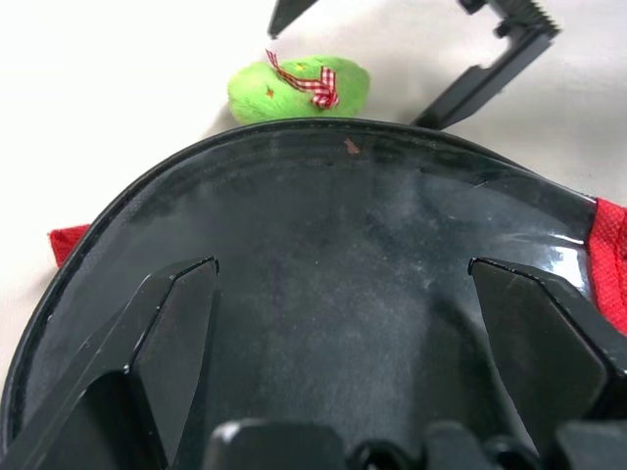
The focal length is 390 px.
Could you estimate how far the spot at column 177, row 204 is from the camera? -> 13.3 cm
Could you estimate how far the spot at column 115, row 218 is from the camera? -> 13.3 cm
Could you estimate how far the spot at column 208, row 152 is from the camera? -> 14.7 cm
